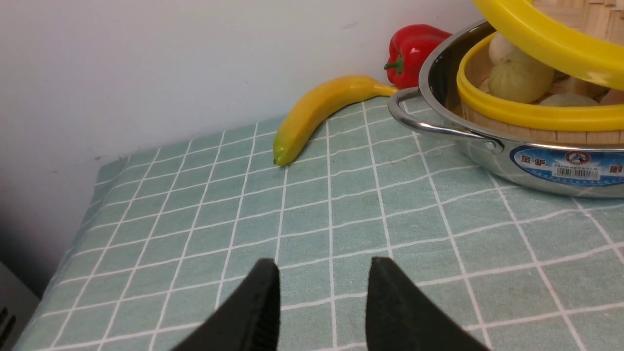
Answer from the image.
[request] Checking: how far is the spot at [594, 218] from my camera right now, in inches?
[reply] The spot at [594, 218] sits about 12.4 inches away.
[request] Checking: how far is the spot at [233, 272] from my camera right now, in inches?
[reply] The spot at [233, 272] sits about 14.8 inches away.
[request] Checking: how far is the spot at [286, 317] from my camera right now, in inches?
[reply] The spot at [286, 317] sits about 12.6 inches away.
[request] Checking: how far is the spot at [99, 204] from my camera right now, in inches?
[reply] The spot at [99, 204] sits about 22.1 inches away.
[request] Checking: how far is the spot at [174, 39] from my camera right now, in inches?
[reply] The spot at [174, 39] sits about 21.7 inches away.
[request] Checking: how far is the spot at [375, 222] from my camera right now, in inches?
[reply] The spot at [375, 222] sits about 14.9 inches away.
